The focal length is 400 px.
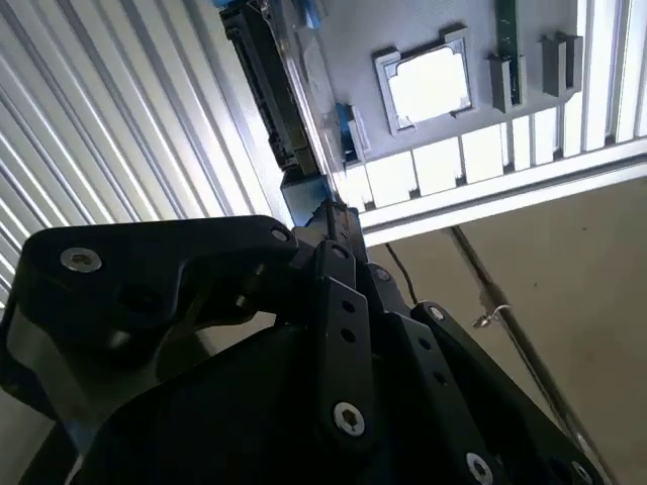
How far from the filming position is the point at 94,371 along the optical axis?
2.55 inches

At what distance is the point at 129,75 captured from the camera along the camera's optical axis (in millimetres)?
289

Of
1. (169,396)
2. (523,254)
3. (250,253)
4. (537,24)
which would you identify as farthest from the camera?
(523,254)

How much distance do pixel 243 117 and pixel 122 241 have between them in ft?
0.80

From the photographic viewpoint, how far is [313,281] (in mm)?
103

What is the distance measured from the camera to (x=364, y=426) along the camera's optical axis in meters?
0.07

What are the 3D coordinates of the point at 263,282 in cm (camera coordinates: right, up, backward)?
(-1.6, -1.1, -10.7)

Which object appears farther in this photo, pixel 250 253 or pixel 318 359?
pixel 250 253

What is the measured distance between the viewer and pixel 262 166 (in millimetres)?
327

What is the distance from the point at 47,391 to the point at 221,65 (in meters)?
0.27

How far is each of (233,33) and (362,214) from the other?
22.7 cm

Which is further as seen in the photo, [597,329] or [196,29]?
[597,329]

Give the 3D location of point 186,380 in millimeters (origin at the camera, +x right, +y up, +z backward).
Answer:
(-23, -24, -67)

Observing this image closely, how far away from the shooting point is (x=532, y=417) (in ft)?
0.29

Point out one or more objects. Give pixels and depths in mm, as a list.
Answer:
- disk (271, 85): 146 mm

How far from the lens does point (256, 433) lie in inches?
2.53

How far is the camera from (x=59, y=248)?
0.07m

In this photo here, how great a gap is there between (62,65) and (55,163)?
0.08 meters
